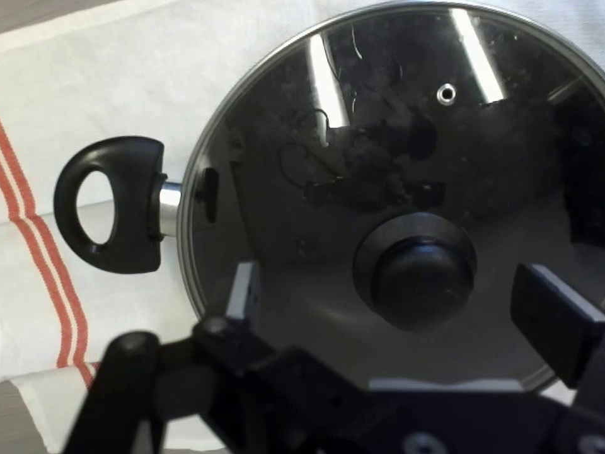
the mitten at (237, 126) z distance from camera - mitten not found
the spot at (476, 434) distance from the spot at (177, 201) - 0.220 m
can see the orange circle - NO
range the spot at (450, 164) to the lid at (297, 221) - 0.086 m
